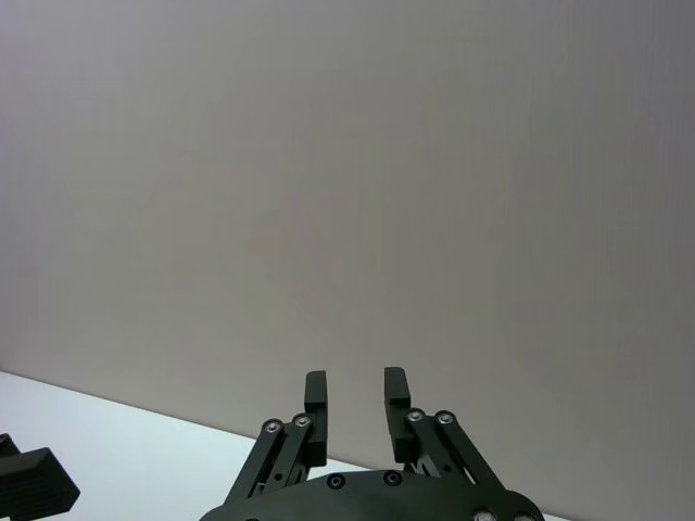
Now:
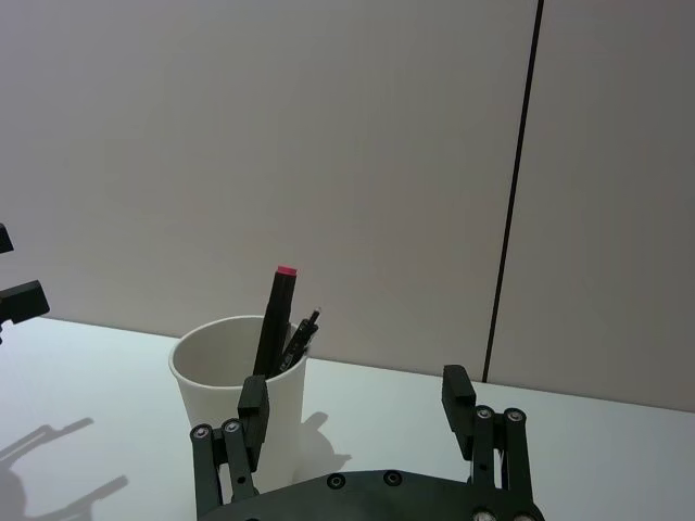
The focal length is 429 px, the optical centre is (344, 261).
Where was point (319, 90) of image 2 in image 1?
[449, 160]
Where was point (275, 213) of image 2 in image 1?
[401, 313]
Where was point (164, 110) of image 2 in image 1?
[266, 200]
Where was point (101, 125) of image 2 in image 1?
[206, 222]
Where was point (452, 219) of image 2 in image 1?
[668, 323]
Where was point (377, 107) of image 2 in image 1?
[534, 174]
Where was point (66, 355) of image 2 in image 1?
[185, 467]
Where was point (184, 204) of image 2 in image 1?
[294, 303]
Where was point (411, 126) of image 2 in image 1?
[590, 195]
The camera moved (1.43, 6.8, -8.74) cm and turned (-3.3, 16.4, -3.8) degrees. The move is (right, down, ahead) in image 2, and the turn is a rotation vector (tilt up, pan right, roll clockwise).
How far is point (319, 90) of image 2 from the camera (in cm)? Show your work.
Same point in image 1: (449, 160)
Lens distortion: small
With the camera's turn undone = (449, 160) rotated by (3.3, -16.4, 3.8) degrees = (332, 140)
Parallax in y = 140 - 90 = 50 px
Pixels from centre = 140 - 261 = -121 px
Depth = (focal length · move down - pixels from centre · move ahead) / parallax = (429 · 6.8 - (-121) · (-8.74)) / 50 = (2917.2 - 1057.54) / 50 = 1859.66 / 50 = 37.2 cm
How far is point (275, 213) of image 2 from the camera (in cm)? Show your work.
Same point in image 1: (401, 313)
Lens distortion: small
With the camera's turn undone = (401, 313) rotated by (3.3, -16.4, 3.8) degrees = (275, 288)
Parallax in y = 288 - 213 = 75 px
Pixels from centre = 288 - 261 = 27 px
Depth = (focal length · move down - pixels from centre · move ahead) / parallax = (429 · 6.8 - 27 · (-8.74)) / 75 = (2917.2 - (-235.98)) / 75 = 3153.18 / 75 = 42.0 cm
